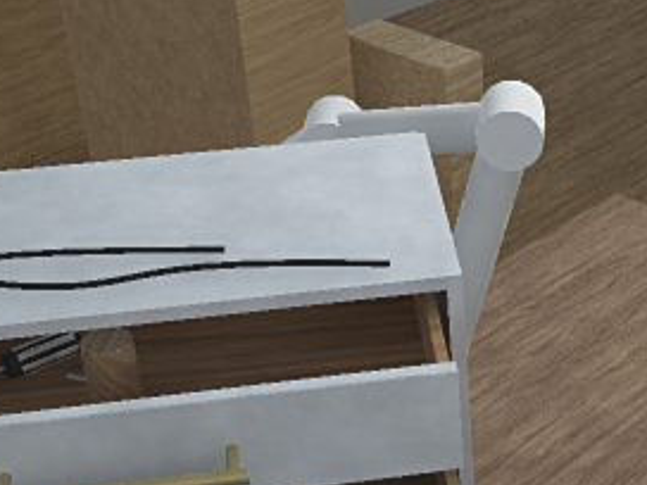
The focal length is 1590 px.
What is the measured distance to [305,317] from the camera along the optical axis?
121.6cm

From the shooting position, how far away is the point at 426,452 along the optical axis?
3.379 feet

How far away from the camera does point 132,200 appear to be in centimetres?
121.3

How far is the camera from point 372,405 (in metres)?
1.009
